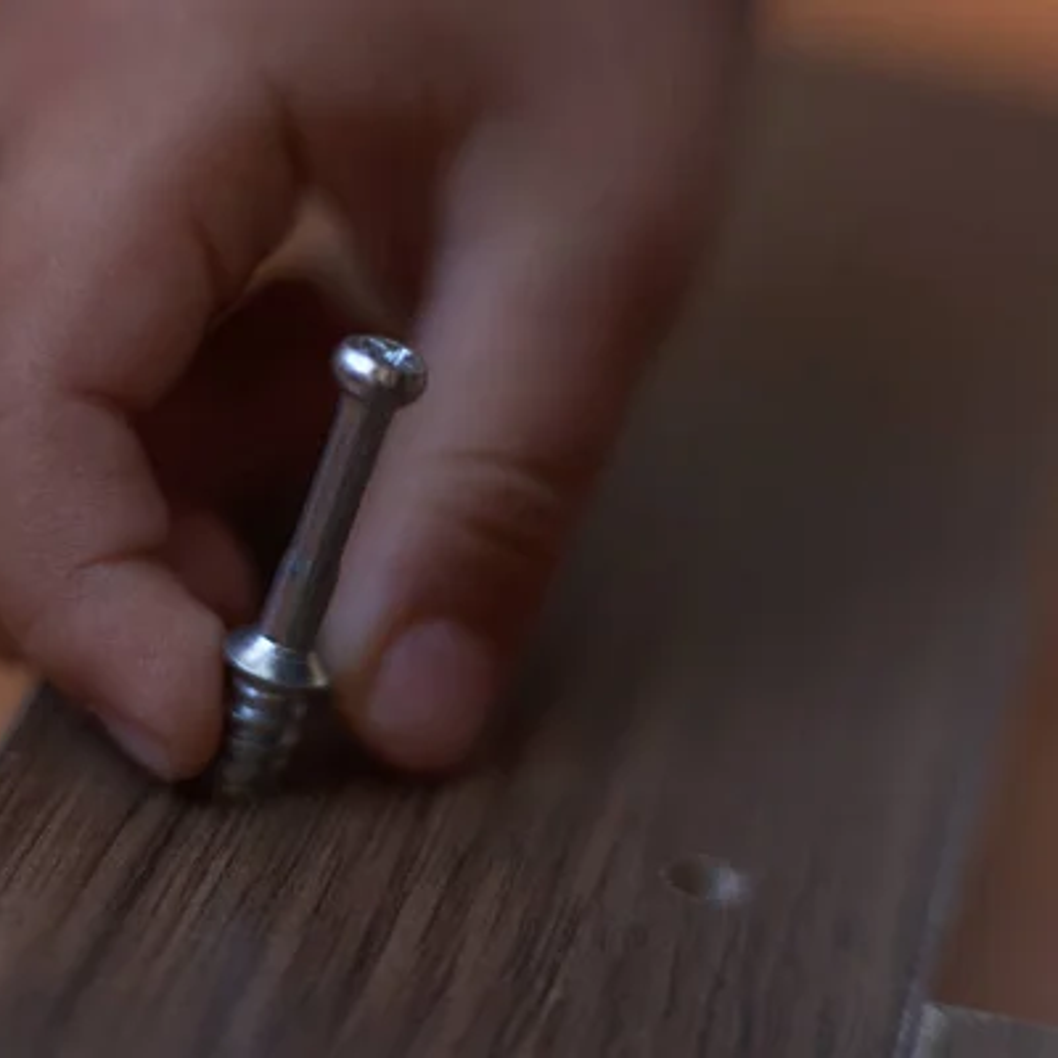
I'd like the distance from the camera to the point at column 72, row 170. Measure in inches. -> 9 in
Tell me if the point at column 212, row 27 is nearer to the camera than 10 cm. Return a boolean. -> false
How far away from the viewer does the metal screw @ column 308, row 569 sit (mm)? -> 195 mm
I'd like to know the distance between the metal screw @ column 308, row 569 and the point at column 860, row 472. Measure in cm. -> 6 cm
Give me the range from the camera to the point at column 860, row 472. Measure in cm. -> 23 cm
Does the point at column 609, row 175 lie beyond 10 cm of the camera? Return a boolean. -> true
